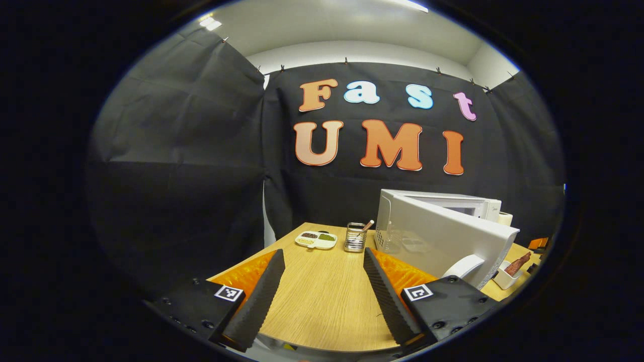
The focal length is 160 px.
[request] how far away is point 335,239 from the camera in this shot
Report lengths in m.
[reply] 0.628 m.
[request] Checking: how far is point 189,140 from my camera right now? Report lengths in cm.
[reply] 49.1 cm.
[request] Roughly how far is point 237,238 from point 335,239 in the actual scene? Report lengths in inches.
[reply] 21.4 in.
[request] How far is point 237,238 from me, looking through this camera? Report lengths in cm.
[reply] 75.4 cm.
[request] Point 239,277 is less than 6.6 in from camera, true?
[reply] Yes.
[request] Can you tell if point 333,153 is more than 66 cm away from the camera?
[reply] Yes.
